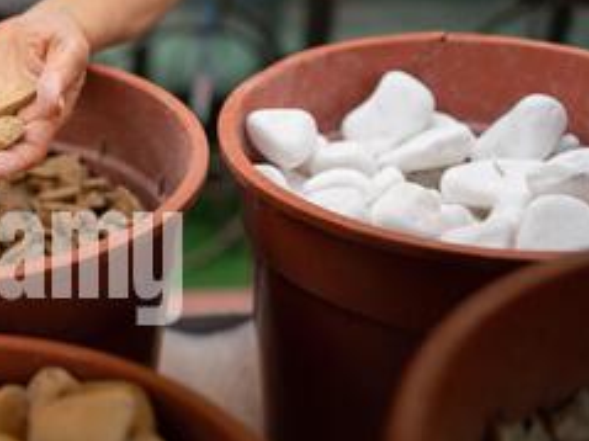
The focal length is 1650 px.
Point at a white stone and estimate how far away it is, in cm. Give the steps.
Pixel: (486, 183)
Opposite edges: (439, 188), (538, 168)
Size in pixels = √((538 − 439)² + (188 − 168)²) = 101 px
Physical size ≈ 6.2 cm
Distance from the camera = focal length × physical size ÷ size in pixels = 1650 × 6.2 ÷ 101 = 101.3 cm
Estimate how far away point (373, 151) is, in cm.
108.8
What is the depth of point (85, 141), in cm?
112.9
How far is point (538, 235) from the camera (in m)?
0.957
